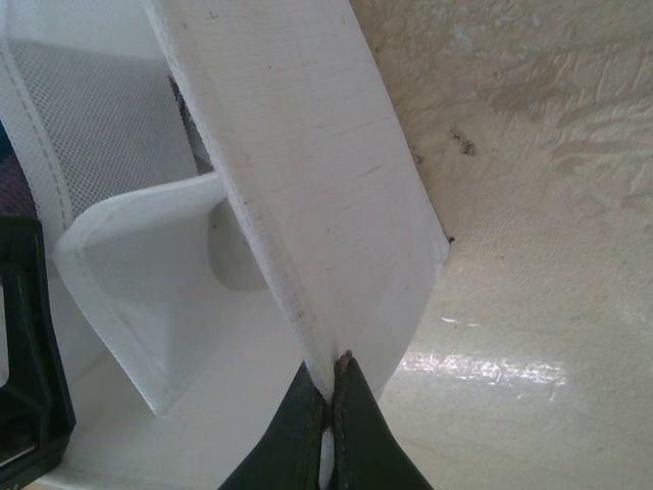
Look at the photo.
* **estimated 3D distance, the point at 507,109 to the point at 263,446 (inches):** 5.1
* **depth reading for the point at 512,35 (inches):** 5.1
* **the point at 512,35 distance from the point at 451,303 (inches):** 3.9
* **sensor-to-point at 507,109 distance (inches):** 5.4
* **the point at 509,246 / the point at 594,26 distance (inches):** 2.9
